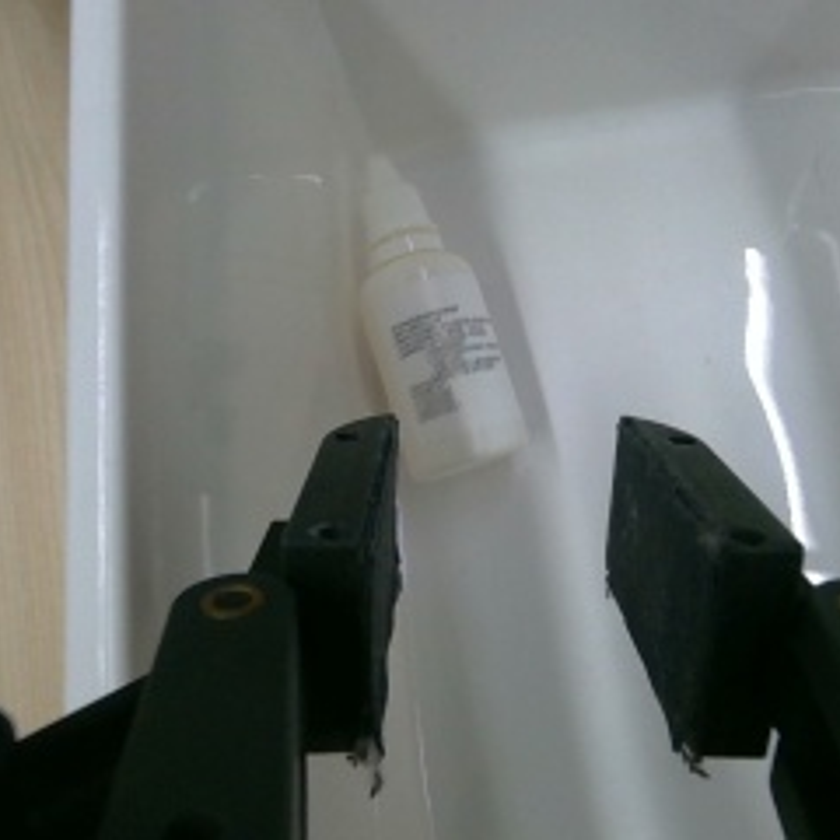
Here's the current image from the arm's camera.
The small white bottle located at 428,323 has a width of 2.9cm.
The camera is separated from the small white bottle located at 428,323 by 18.8cm.
